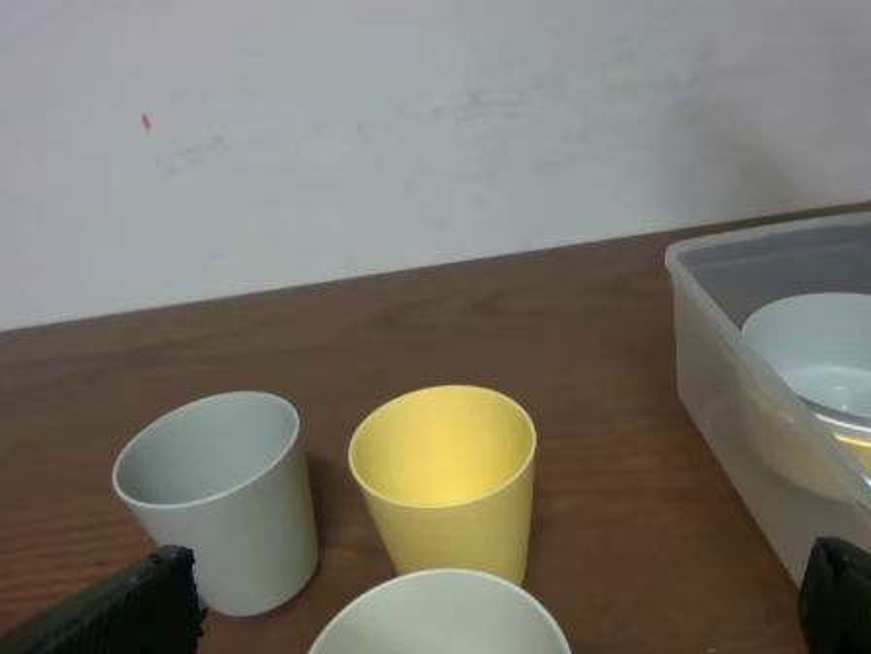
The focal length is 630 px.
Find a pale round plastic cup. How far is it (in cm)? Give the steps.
Location: (174, 464)
Edge pixels: (173, 410), (308, 581)
Span in pixels = sqrt((308 - 173)^2 + (581 - 410)^2) = 218 px
Physical span: about 10.2 cm
Depth = focal length * physical span / span in pixels = 630 * 10.2 / 218 = 29.5 cm
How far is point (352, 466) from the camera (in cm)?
24.6
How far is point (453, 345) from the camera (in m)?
0.478
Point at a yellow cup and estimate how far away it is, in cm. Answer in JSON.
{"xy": [440, 450], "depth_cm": 30.0}
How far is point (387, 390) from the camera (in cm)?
43.8
